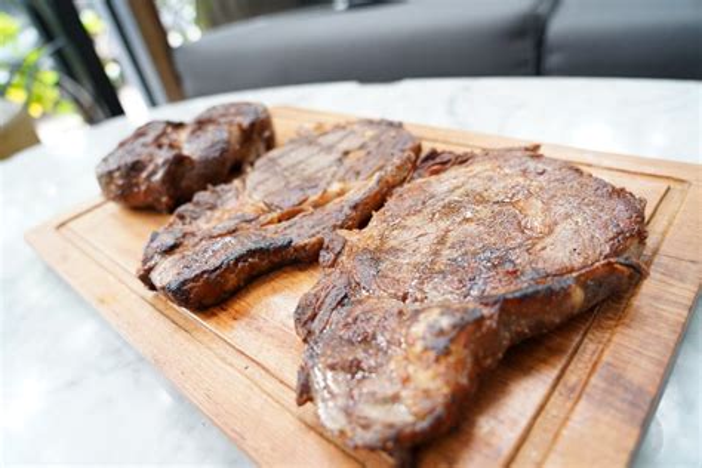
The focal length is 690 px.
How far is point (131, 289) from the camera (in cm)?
37.2
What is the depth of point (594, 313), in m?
0.29
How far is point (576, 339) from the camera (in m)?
0.28
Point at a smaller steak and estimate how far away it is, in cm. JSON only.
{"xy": [276, 212], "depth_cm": 38.4}
